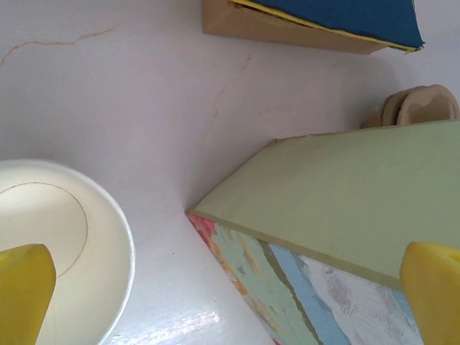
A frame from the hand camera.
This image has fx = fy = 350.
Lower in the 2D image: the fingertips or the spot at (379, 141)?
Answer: the fingertips
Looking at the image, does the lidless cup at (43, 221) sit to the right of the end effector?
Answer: no
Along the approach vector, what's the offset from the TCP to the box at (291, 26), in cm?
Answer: approx. 22.5 centimeters
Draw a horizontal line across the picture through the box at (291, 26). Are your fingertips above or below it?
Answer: below
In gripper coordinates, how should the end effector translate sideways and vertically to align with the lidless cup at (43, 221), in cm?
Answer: left 11.0 centimeters, then down 6.8 centimeters
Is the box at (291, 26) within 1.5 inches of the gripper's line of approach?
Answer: no
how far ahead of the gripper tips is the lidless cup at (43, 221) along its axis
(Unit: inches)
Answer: approx. 3.8 inches
